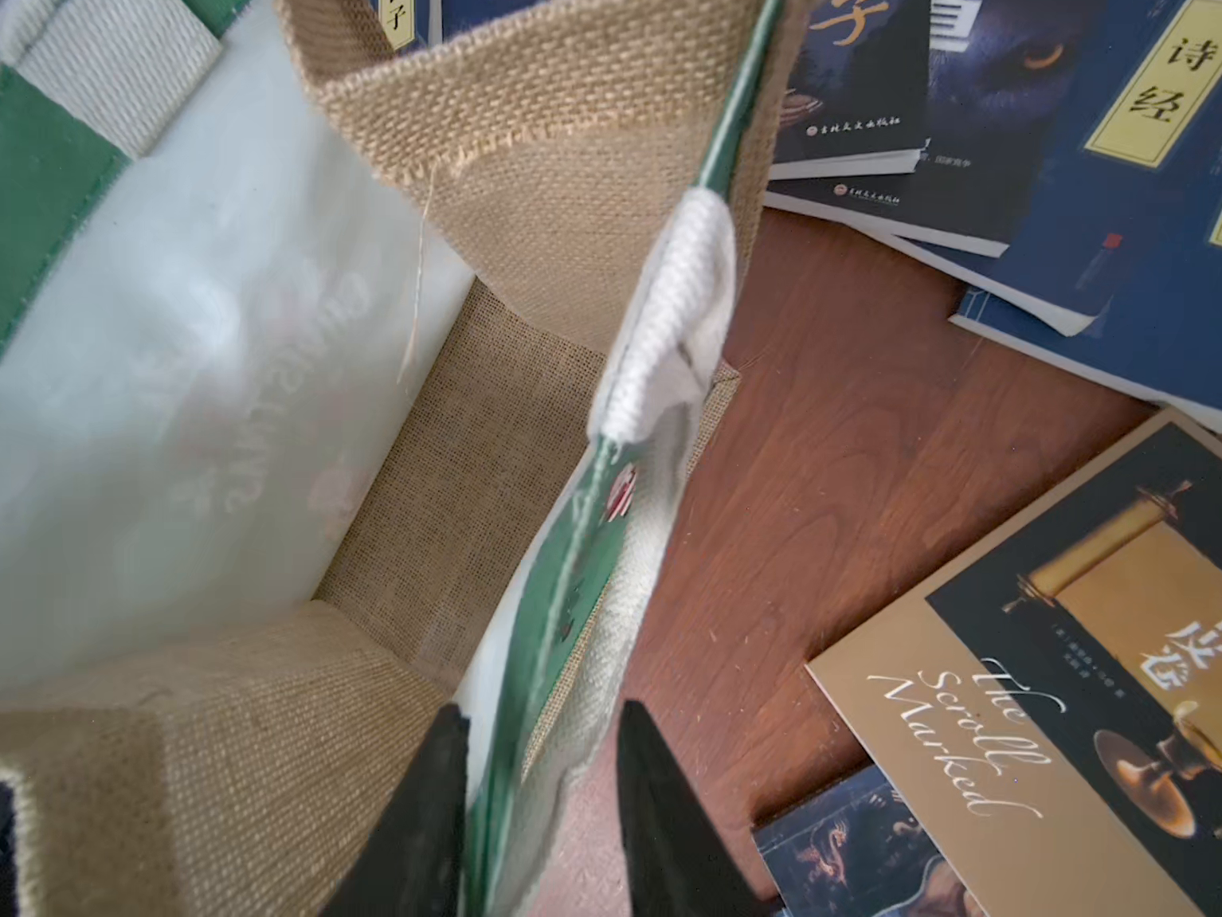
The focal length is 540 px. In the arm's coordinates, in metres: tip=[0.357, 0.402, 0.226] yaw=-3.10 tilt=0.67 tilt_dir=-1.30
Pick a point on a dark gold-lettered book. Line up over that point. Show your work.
Dark gold-lettered book: at (1084, 699)
Where the gripper would land: (626, 607)
Error right in the image ~ 0.202 m
Error up in the image ~ -0.030 m
Image right, in the arm's axes = (cos(yaw), sin(yaw)) = (cos(-3.10), sin(-3.10)) = (-0.999, -0.042)
Image up, in the arm's axes = (-sin(yaw), cos(yaw)) = (0.042, -0.999)
Move = error right * image right + error up * image up = 0.202 * (-0.999, -0.042) + (-0.030) * (0.042, -0.999) = (-0.203, 0.021) m
Target = tip + move = (0.357, 0.402) + (-0.203, 0.021) = (0.154, 0.423) m
Length of the move = sqrt((-0.203)**2 + 0.021**2) = 0.204 m
Lined up to begin with (within 0.02 m)? 0.204 >= 0.02, so no
